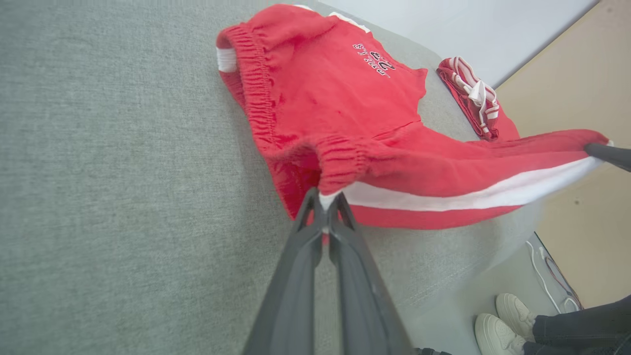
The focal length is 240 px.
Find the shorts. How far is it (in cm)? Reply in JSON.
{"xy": [345, 114], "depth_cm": 22.0}
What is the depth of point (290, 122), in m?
0.19
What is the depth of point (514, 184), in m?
0.18
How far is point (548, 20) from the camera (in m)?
0.91
